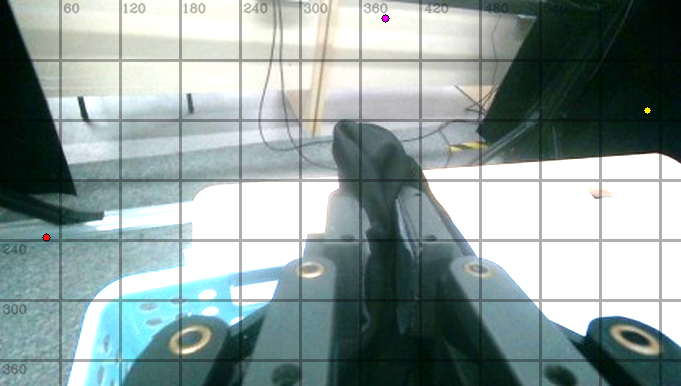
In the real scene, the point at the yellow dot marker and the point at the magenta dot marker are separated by 37 inches, point to point.
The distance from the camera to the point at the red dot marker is 41 inches.
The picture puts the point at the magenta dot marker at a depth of 53 inches.
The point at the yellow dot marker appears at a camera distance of 44 inches.
